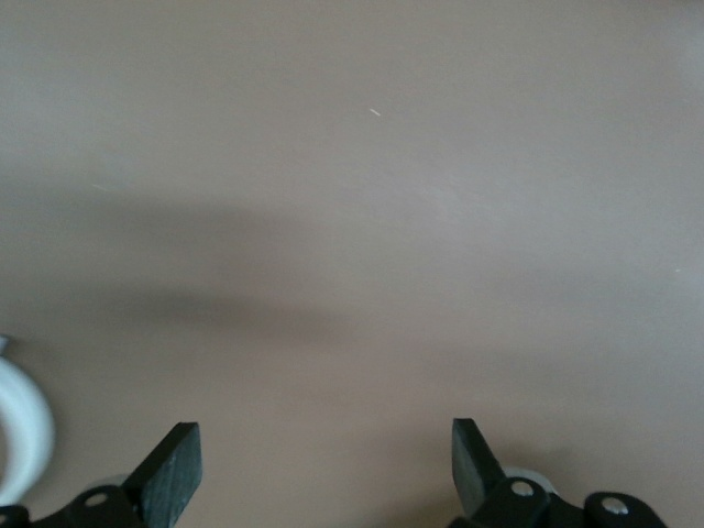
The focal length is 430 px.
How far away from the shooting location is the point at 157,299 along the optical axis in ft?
1.167

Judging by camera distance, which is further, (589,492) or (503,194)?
(589,492)

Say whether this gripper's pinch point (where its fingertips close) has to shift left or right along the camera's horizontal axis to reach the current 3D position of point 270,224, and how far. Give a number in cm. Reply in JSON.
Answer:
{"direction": "left", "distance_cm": 6.1}

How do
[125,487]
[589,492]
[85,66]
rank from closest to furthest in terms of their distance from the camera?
[125,487] → [85,66] → [589,492]

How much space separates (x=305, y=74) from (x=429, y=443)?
1.137 ft

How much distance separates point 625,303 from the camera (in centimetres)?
40.1

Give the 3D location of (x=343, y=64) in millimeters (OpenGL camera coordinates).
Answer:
(-9, 163, -339)

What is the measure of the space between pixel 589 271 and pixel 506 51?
20.8cm

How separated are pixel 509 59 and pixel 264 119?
208mm

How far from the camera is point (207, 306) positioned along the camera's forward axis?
36.1 cm

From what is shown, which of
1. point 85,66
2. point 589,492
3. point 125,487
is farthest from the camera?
point 589,492

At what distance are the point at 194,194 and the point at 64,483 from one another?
0.283 meters

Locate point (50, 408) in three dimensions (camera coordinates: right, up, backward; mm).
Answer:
(-262, -120, -362)

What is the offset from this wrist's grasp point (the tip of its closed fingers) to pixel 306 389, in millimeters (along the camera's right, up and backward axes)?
(-34, -47, -219)

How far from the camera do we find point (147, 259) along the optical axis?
1.145ft

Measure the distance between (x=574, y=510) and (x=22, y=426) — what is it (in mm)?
411

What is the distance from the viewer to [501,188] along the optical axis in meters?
0.370

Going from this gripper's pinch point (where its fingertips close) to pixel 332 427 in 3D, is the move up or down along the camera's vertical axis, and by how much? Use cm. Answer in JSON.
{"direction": "down", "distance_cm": 8.4}

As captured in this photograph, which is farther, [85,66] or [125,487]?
[85,66]

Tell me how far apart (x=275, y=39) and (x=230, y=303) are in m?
0.215

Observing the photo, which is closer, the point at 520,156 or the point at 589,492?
the point at 520,156

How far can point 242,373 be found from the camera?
1.228ft

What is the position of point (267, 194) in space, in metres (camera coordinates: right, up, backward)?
(-0.072, 0.061, -0.350)

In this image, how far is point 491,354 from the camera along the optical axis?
39.6 cm

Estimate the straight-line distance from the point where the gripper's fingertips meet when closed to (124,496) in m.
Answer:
0.076

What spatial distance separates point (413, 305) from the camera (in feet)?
1.245

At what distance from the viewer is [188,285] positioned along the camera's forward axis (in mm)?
356
